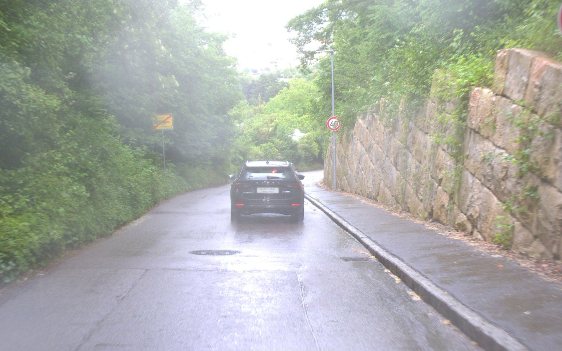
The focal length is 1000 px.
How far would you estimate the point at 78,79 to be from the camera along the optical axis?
1835cm

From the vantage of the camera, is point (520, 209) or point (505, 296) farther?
point (520, 209)

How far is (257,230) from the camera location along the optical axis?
22.6 meters

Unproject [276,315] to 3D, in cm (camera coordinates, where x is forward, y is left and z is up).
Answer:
(1013, 2, -144)

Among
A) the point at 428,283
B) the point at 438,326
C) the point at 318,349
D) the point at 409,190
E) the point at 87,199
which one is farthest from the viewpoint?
the point at 409,190

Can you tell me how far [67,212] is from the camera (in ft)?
49.3

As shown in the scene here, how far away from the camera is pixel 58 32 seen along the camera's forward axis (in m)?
17.3

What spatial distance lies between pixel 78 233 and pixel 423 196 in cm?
926

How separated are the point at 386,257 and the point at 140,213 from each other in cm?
1039

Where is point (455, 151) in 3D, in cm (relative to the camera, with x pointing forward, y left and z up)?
(1905, -335, 38)

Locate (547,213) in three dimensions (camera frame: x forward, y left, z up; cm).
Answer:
(1237, -331, -50)

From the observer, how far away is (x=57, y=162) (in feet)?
51.4

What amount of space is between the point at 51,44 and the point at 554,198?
10.3 m

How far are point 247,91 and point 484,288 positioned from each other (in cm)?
5513

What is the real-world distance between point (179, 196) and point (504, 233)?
2443 cm

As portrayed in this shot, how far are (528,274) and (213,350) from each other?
466cm

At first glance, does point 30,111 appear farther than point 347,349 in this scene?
Yes

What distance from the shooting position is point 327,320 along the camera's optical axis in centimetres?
990

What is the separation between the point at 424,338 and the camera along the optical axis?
29.2 feet

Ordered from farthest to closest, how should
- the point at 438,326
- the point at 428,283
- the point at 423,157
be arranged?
the point at 423,157
the point at 428,283
the point at 438,326

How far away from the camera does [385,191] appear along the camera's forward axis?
28.8 m

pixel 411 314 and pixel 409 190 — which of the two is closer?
pixel 411 314

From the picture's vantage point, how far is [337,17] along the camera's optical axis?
5506 cm
